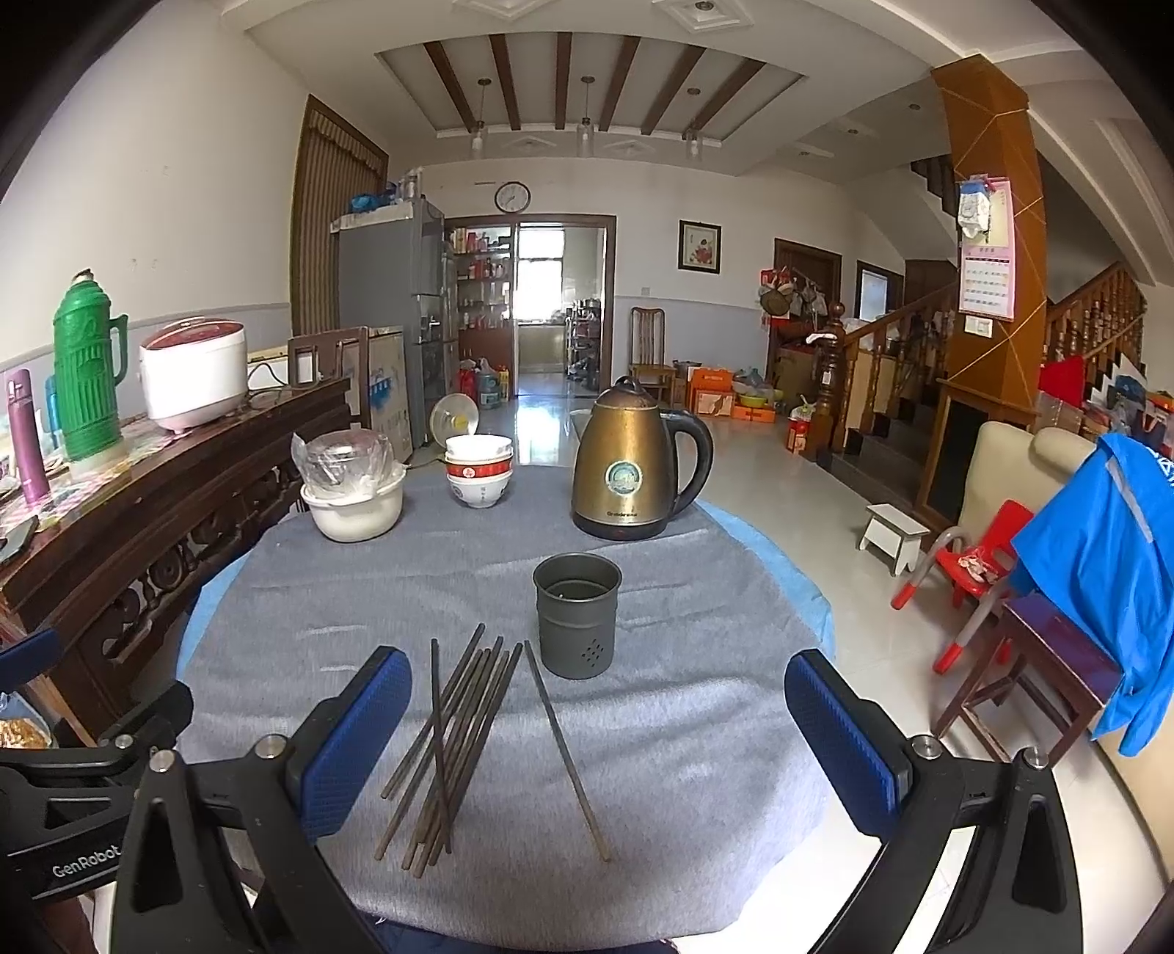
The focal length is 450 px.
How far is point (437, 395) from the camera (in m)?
3.259
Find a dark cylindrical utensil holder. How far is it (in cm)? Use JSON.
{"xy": [577, 584], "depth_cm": 39.2}
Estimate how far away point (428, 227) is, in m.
2.556
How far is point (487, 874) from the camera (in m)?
0.203
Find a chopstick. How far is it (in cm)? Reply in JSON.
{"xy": [585, 806], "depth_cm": 25.5}
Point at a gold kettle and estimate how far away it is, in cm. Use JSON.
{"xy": [625, 494], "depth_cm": 60.3}
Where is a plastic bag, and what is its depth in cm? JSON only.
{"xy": [340, 465], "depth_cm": 56.4}
